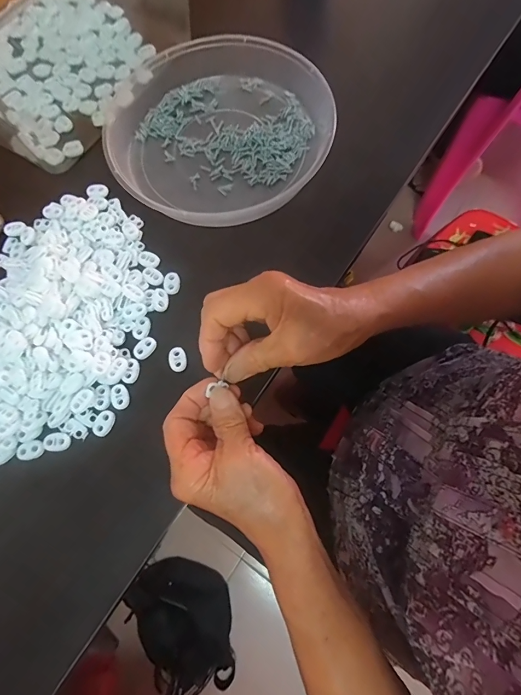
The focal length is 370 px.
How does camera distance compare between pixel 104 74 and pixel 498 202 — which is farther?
pixel 498 202

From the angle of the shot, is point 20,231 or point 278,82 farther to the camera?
point 278,82

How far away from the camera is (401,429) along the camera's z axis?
0.344 meters

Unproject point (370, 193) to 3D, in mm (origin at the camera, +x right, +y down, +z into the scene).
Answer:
(119, -166, 398)

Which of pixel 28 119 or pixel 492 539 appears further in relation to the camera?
pixel 28 119

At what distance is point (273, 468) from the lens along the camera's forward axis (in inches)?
9.44

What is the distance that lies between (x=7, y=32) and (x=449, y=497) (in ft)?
2.442

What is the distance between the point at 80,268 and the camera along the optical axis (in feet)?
1.140

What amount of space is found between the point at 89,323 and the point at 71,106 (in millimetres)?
295

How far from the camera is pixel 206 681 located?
877 mm

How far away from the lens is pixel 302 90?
41.5cm

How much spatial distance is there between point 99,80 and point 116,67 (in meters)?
0.027

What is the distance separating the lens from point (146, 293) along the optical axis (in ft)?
1.169

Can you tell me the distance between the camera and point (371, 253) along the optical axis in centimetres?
123.7

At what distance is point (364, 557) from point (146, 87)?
1.870 ft

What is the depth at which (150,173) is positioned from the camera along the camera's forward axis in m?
0.409

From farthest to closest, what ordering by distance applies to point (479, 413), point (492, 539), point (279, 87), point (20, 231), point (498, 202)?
point (498, 202), point (279, 87), point (20, 231), point (479, 413), point (492, 539)

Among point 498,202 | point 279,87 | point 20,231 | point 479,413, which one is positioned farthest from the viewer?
point 498,202

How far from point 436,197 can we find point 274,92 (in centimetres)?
89.9

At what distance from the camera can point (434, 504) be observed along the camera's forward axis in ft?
0.864

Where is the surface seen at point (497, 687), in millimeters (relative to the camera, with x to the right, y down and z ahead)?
(126, 180, 196)

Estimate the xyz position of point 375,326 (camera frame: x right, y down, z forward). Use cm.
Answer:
(7.9, -1.4, 25.4)

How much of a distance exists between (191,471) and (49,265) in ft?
0.823
